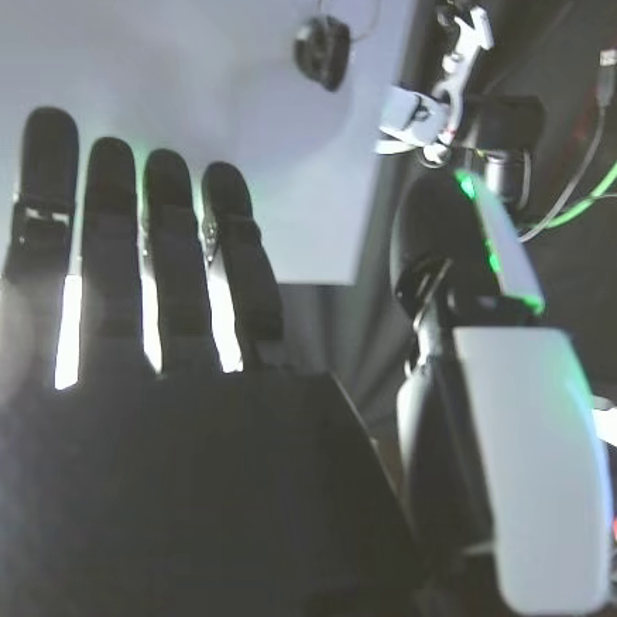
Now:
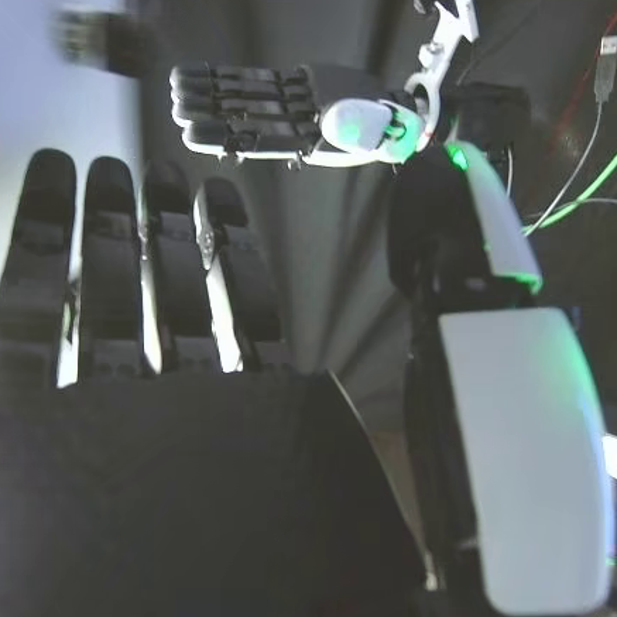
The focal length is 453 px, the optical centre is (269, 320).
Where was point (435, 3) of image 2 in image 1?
[456, 18]
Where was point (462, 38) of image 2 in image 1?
[480, 48]
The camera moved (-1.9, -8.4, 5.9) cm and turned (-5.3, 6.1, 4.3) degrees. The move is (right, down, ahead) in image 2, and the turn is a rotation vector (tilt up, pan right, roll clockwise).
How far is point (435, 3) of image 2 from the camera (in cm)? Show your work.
Same point in image 1: (456, 18)
Lens distortion: too large to triangulate
Depth: about 31.3 cm
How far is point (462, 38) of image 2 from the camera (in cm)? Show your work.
Same point in image 1: (480, 48)
Lens distortion: too large to triangulate
Depth: about 33.0 cm
